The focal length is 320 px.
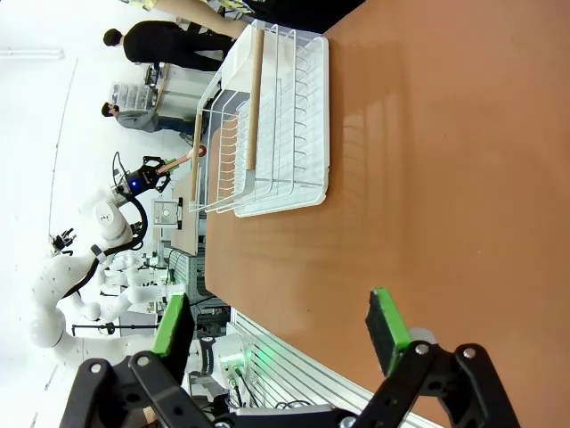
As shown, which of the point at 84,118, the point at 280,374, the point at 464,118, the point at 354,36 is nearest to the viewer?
the point at 464,118

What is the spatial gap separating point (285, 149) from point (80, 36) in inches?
142.13

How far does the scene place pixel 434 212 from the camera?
347 mm

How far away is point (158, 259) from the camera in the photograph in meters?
2.709

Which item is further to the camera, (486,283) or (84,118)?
(84,118)

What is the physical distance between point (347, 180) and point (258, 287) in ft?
1.335

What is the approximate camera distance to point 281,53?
638 millimetres

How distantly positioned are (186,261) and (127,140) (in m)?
1.940

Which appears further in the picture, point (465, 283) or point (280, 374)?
point (280, 374)

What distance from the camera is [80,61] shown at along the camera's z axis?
2811mm

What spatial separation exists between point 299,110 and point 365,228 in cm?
31.8

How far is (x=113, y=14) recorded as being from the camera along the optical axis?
2.754 metres

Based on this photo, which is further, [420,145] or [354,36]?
[354,36]

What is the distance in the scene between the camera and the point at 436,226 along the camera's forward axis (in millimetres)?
342

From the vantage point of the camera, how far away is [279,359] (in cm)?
79.0

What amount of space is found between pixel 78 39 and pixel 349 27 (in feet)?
12.095

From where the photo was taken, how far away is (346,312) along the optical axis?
479 millimetres

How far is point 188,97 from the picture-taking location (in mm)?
3171

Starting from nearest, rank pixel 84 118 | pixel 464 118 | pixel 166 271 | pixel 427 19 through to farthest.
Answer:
1. pixel 464 118
2. pixel 427 19
3. pixel 166 271
4. pixel 84 118

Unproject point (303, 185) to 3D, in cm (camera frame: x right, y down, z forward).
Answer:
(3.3, -6.6, 60.4)

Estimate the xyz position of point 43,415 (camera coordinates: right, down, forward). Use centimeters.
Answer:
(-243.2, 196.0, 211.4)

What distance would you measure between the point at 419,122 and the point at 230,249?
2.555 feet

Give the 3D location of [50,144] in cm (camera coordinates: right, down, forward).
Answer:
(-248.1, -79.4, 269.7)
